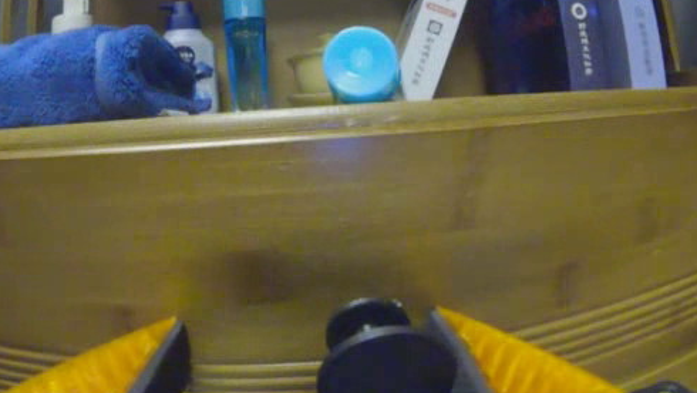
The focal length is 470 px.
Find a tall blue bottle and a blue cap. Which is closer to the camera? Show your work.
Tall blue bottle: pixel (245, 46), depth ~ 42.6 cm
Blue cap: pixel (362, 64), depth ~ 19.5 cm
Depths: 19.5 < 42.6
Answer: blue cap
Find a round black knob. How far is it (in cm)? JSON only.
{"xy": [383, 369], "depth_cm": 11.5}
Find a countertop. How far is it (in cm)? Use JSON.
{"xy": [592, 106], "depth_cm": 15.9}
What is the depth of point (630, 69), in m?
0.260
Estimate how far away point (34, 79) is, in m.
0.206
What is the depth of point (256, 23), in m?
0.422
